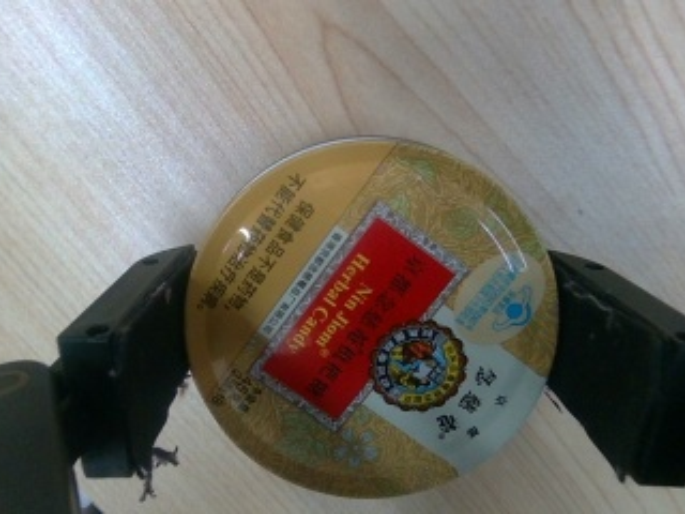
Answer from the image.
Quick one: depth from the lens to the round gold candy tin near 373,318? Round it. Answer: I'd say 8 centimetres.
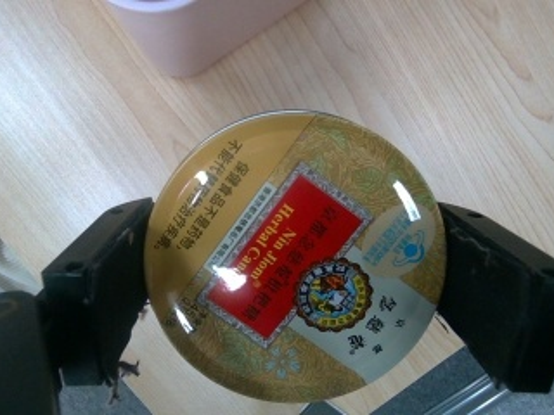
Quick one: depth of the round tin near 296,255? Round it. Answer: I'd say 8 centimetres.
